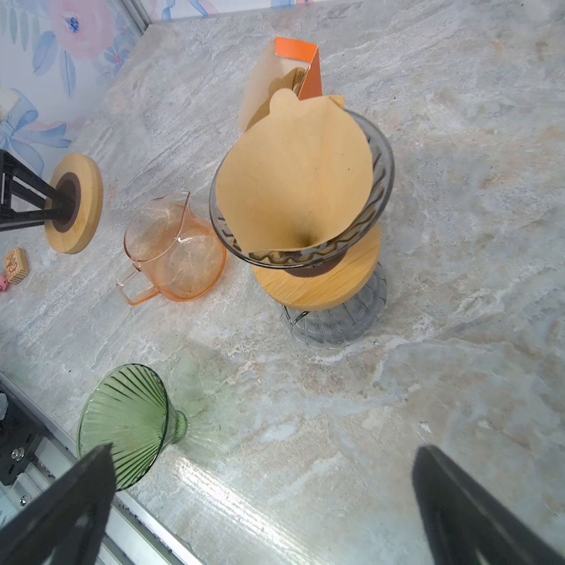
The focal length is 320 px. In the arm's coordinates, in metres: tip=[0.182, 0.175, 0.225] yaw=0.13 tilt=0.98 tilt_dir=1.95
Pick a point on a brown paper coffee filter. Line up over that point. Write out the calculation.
Brown paper coffee filter: pixel (296, 175)
Going straight down, the gripper lands at: (346, 454)
Error right in the image ~ 0.003 m
Error up in the image ~ 0.166 m
Image right, in the arm's axes = (cos(yaw), sin(yaw)) = (cos(0.13), sin(0.13)) = (0.992, 0.130)
Image up, in the arm's axes = (-sin(yaw), cos(yaw)) = (-0.130, 0.992)
Move = error right * image right + error up * image up = 0.003 * (0.992, 0.130) + 0.166 * (-0.130, 0.992) = (-0.019, 0.165) m
New position = tip + move = (0.182, 0.175) + (-0.019, 0.165) = (0.163, 0.340) m
Length of the move = sqrt((-0.019)**2 + 0.165**2) = 0.166 m
Already lined up (within 0.02 m)? 0.166 >= 0.02, so no
